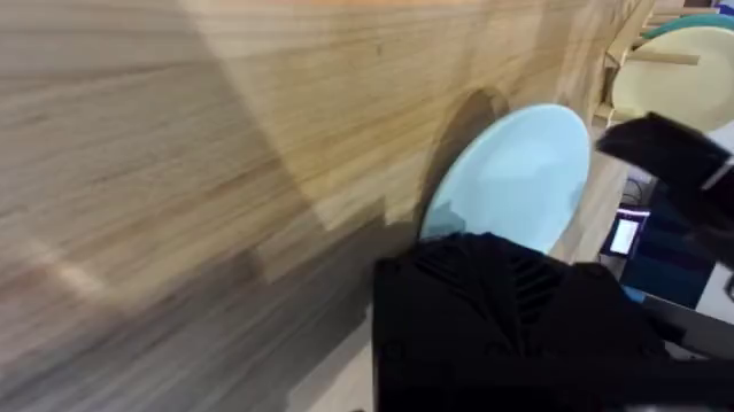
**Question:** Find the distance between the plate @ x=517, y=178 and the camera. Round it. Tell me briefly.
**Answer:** The plate @ x=517, y=178 has a depth from the camera of 20 cm.

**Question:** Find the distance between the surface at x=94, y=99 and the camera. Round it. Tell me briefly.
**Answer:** The surface at x=94, y=99 has a depth from the camera of 7 cm.

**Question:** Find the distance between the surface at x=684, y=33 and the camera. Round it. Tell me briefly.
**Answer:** The surface at x=684, y=33 has a depth from the camera of 37 cm.

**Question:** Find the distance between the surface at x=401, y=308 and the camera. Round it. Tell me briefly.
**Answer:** The surface at x=401, y=308 has a depth from the camera of 14 cm.

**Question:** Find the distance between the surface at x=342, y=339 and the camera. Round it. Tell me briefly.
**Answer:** The surface at x=342, y=339 has a depth from the camera of 17 cm.

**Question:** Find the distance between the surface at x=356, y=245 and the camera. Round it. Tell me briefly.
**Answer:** The surface at x=356, y=245 has a depth from the camera of 15 cm.

